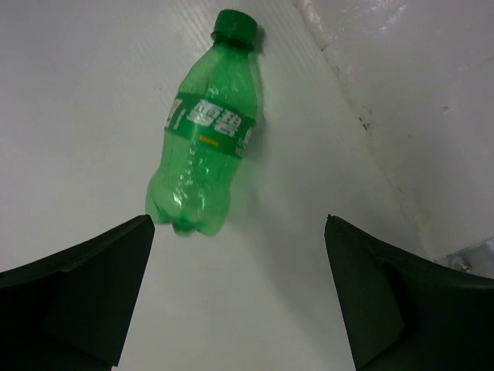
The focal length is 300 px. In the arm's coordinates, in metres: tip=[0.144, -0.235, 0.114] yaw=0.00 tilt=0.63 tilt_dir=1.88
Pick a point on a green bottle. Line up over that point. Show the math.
Green bottle: at (214, 110)
Where the gripper would land: (270, 172)
Error right in the picture: about -0.028 m
Error up in the picture: about 0.052 m
Picture right, in the arm's axes = (cos(yaw), sin(yaw)) = (cos(0.00), sin(0.00)) = (1.000, 0.000)
Picture up, in the arm's axes = (-sin(yaw), cos(yaw)) = (0.000, 1.000)
Move = error right * picture right + error up * picture up = -0.028 * (1.000, 0.000) + 0.052 * (0.000, 1.000) = (-0.028, 0.052) m
Target = tip + move = (0.144, -0.235) + (-0.028, 0.052) = (0.116, -0.183) m
Length of the move = sqrt((-0.028)^2 + 0.052^2) = 0.059 m
Lined up before moving (within 0.02 m)? 0.059 >= 0.02, so no
